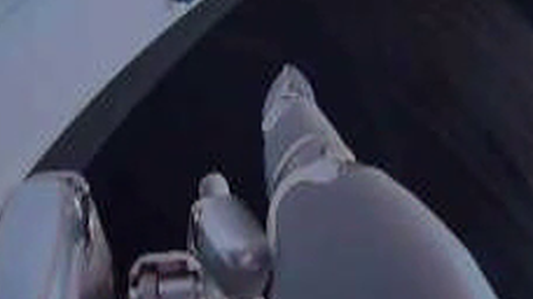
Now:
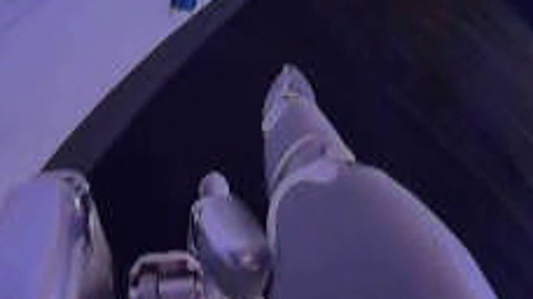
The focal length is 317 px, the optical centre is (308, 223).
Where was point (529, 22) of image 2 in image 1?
[530, 21]
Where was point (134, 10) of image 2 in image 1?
[132, 3]
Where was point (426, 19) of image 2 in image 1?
[427, 18]
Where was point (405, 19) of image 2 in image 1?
[406, 18]
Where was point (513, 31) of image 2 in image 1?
[513, 30]
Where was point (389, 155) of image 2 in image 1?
[389, 154]
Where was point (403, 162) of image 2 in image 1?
[403, 160]
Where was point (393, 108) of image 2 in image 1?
[394, 106]
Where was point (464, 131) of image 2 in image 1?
[464, 131]
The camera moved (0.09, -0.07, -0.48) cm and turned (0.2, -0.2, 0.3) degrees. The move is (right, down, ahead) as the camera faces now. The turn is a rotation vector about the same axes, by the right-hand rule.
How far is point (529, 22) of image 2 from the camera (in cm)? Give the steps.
Same point in image 1: (530, 21)
Lens distortion: too large to triangulate
Estimated depth ~ 232.3 cm
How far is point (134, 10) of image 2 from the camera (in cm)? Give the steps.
Same point in image 1: (132, 3)
Lens distortion: too large to triangulate
Estimated depth ~ 22.4 cm
